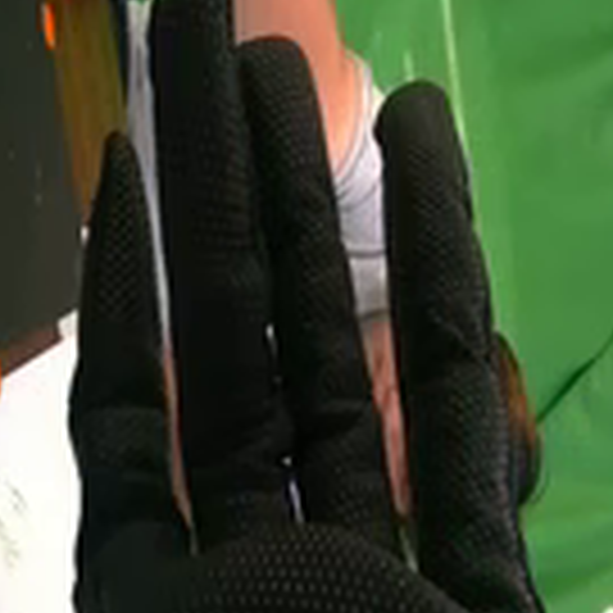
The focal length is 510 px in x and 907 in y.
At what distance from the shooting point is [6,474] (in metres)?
0.25

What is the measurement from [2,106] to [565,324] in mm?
1357

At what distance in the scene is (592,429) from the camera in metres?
1.36

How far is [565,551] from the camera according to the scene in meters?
1.40

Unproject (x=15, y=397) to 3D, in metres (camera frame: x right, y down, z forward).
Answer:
(-0.150, 0.026, 0.263)

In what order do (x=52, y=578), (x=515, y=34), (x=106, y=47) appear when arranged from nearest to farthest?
(x=52, y=578) < (x=106, y=47) < (x=515, y=34)

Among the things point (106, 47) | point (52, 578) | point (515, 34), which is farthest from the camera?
point (515, 34)

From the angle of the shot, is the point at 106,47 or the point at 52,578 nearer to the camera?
the point at 52,578

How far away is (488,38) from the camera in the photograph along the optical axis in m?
1.24

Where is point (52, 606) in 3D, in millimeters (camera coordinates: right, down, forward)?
(-135, 89, 268)

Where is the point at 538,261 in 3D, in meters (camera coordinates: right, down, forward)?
(0.598, -0.066, 1.324)

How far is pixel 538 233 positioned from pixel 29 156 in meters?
1.27

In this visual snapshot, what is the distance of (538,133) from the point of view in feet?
4.21

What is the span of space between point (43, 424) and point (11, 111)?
0.333 ft

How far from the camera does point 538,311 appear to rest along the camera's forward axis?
52.63 inches

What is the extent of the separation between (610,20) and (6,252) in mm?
1377

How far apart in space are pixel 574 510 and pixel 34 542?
144.2cm

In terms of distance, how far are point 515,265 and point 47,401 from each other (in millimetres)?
1246

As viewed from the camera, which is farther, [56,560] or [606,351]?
[606,351]

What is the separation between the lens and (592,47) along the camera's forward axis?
1.25 meters

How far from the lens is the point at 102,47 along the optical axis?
420 mm

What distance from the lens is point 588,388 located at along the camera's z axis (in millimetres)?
1352

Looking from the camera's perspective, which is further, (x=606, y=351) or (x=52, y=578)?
(x=606, y=351)
